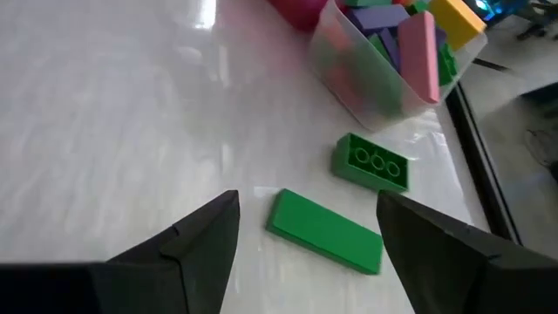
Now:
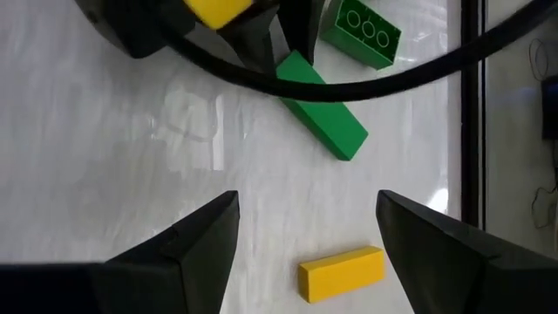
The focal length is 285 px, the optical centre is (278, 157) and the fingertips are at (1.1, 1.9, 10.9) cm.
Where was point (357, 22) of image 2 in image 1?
[365, 157]
